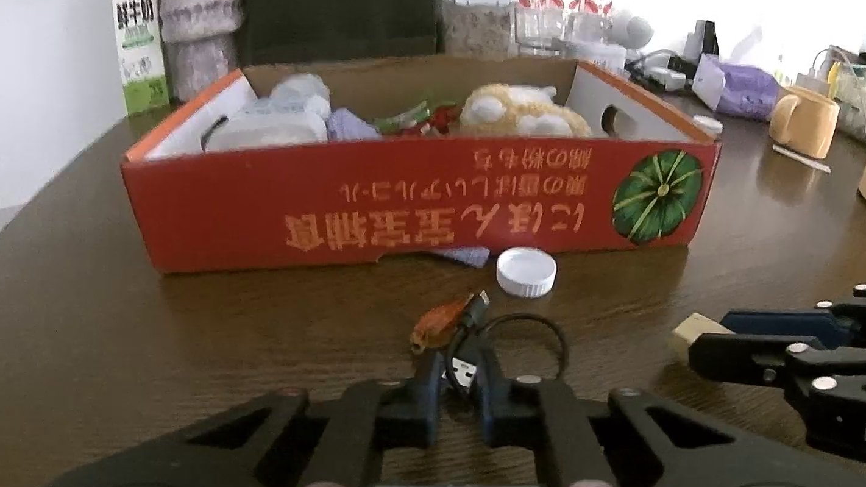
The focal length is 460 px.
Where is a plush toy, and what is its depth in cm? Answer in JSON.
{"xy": [525, 112], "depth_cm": 31.7}
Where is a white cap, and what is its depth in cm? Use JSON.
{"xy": [526, 272], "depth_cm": 22.7}
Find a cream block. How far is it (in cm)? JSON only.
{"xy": [692, 331], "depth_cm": 17.6}
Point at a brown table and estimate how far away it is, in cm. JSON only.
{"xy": [159, 347], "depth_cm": 18.2}
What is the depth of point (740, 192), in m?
0.35
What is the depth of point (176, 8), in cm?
46.9
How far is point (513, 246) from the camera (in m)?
0.25
